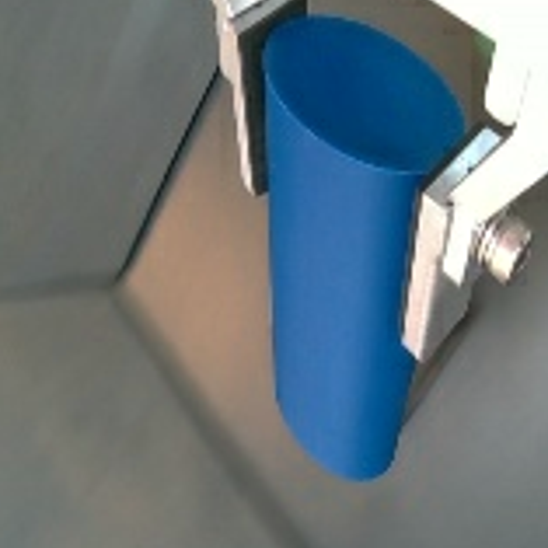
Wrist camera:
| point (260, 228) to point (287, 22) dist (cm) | 36.4 |
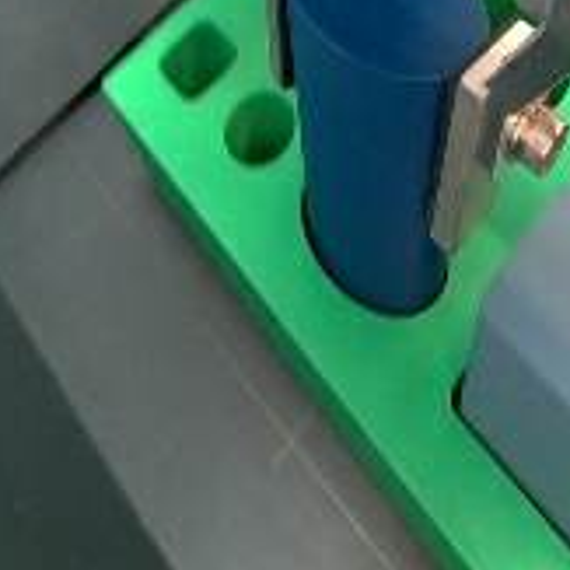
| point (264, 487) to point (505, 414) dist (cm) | 10.8 |
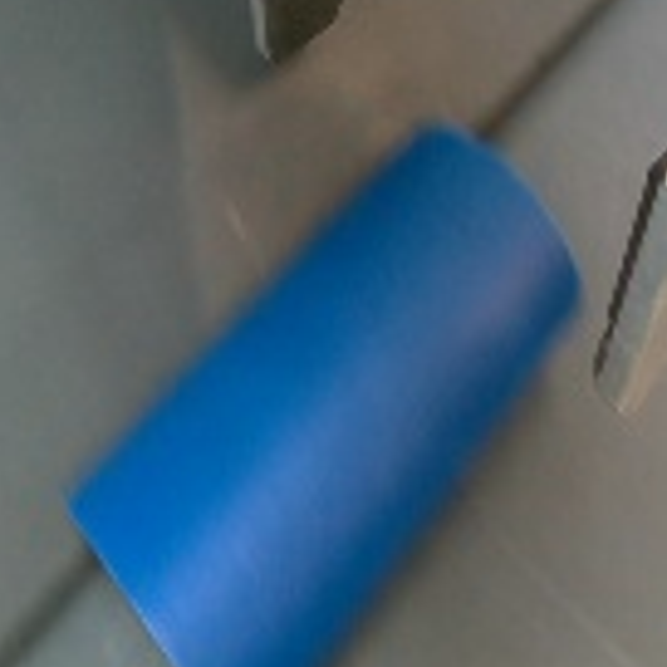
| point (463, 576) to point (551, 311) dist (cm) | 4.6 |
